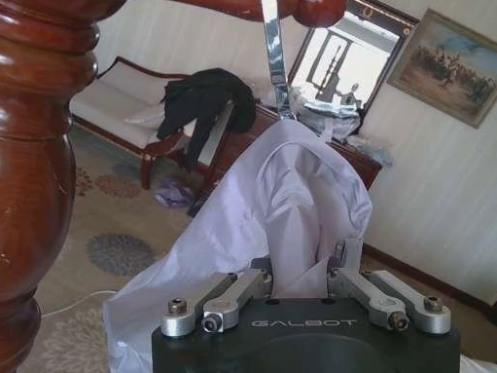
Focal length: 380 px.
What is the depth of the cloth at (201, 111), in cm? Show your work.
Physical size ≈ 70.0 cm
Edge pixels: (161, 139), (243, 82)
Size in pixels = √((243 − 161)² + (139 − 82)²) = 100 px
Depth = focal length × physical size ÷ size in pixels = 380 × 70.0 ÷ 100 = 266.0 cm
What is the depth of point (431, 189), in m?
3.274
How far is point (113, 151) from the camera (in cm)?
317.8
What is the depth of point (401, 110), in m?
3.137
